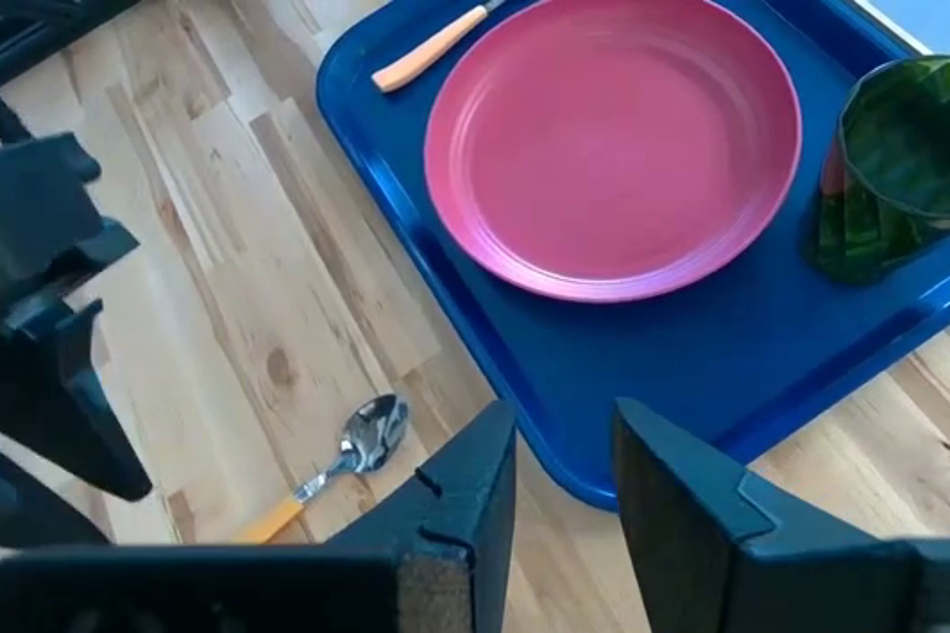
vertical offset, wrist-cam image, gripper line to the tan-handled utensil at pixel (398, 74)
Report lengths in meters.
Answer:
0.081 meters up
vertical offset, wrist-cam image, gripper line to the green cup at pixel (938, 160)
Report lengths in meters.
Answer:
0.029 meters up
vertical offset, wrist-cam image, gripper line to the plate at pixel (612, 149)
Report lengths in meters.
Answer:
0.027 meters up
